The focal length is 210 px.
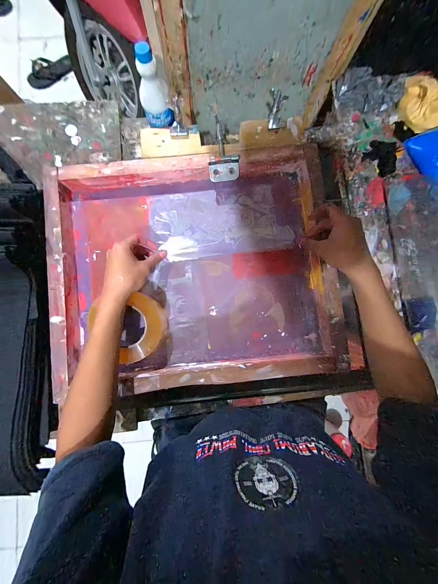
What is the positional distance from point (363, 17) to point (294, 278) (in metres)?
0.49

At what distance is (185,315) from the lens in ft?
1.46

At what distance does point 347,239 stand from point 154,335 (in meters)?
0.38

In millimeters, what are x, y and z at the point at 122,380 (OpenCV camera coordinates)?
(-178, 164, 392)

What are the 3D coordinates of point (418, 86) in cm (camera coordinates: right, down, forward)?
(41.6, -42.9, 44.4)

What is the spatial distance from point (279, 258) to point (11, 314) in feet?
1.68

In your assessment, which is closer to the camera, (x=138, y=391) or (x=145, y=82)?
(x=138, y=391)

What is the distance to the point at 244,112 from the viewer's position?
54.8 cm

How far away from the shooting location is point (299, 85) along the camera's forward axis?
1.634 ft

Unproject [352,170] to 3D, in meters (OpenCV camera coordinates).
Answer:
(0.299, -0.273, 0.478)

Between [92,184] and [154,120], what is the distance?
25.8cm

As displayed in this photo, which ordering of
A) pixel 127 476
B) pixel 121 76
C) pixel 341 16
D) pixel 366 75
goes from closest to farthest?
1. pixel 341 16
2. pixel 366 75
3. pixel 127 476
4. pixel 121 76

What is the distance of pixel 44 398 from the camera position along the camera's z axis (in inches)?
15.62

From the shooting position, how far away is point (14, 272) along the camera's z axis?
374 millimetres

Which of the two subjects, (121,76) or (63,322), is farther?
(121,76)

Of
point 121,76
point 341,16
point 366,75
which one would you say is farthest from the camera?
point 121,76

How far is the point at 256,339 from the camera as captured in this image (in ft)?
1.45

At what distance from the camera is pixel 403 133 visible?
1.602ft

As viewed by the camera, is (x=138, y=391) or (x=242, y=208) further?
(x=242, y=208)

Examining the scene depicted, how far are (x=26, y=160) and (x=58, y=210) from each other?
0.15 metres

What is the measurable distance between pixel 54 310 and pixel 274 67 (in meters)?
0.67

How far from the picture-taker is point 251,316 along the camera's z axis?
446mm

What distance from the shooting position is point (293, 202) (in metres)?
0.46
